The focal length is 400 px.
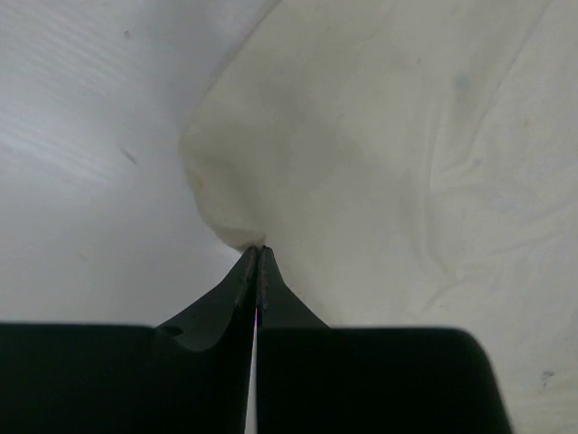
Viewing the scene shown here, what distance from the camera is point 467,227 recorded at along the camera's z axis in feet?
0.92

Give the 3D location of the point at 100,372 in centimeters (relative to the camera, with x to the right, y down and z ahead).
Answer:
(-1.5, 1.2, 3.1)

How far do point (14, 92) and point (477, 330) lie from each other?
35.7cm

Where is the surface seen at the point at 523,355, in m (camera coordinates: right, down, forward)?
(0.211, 0.125, 0.370)

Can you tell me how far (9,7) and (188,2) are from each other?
0.08 meters

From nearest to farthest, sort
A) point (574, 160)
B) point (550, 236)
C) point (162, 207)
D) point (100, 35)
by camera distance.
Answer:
1. point (100, 35)
2. point (162, 207)
3. point (574, 160)
4. point (550, 236)

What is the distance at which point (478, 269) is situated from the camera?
0.994 ft

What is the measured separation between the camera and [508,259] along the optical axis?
305mm

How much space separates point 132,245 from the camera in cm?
23.0

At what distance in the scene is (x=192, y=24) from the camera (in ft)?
0.60

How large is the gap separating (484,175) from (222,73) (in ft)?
0.58

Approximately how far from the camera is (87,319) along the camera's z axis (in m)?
0.25

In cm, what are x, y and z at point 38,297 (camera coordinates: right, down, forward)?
(-14.8, 4.8, 23.2)

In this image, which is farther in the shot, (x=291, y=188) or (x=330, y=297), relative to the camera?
(x=330, y=297)

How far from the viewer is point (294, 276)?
267mm

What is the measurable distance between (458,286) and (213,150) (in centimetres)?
21.1

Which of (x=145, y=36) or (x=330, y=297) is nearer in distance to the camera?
(x=145, y=36)

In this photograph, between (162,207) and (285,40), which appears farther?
(162,207)

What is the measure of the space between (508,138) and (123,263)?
0.815 feet

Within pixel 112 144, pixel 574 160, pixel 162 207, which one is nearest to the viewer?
pixel 112 144

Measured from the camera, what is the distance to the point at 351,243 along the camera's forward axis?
26.5cm

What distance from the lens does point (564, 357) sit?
1.264 feet

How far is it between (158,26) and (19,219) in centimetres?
12.5
